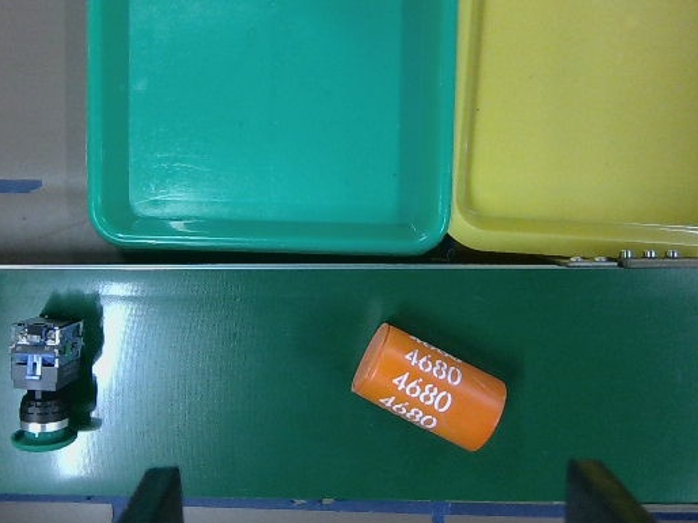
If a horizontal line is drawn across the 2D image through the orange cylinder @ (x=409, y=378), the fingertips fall below it.
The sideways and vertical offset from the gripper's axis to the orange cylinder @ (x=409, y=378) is 0.04 m right and 0.04 m down.
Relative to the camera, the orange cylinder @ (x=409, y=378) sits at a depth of 0.37 m.
